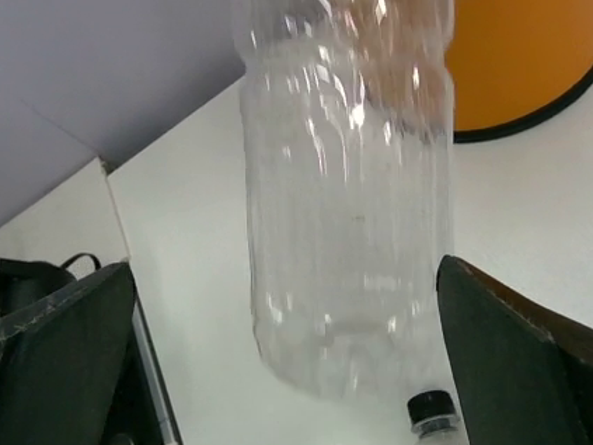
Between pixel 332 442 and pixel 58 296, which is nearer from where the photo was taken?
pixel 58 296

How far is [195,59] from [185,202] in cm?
18.8

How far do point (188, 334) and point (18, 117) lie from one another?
33.8 cm

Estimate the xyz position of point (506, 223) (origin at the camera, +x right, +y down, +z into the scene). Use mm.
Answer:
(162, 1, 424)

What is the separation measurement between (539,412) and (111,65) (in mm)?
633

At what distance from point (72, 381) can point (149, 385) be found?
1.325 ft

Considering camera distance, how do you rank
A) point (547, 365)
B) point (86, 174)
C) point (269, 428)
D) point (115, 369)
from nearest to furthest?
point (547, 365) → point (115, 369) → point (269, 428) → point (86, 174)

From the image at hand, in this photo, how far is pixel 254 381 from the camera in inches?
17.78

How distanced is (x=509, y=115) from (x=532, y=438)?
400mm

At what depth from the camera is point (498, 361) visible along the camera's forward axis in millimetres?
103

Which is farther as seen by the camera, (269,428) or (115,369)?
(269,428)

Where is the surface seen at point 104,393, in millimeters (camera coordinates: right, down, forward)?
(-44, 39, 129)

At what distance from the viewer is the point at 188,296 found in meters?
0.526

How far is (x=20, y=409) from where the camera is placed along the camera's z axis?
9.3 cm

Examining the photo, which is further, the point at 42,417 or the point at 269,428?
the point at 269,428

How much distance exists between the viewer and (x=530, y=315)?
3.95 inches

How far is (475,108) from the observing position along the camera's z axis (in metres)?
0.440

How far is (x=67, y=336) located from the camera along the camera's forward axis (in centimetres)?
11.0

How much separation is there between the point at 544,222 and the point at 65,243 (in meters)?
0.510

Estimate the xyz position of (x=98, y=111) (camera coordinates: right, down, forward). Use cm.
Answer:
(-23.8, -13.4, 66.3)

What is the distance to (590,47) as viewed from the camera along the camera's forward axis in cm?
42.1

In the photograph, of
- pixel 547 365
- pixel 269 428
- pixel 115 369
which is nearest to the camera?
pixel 547 365

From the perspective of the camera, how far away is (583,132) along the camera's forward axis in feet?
1.422
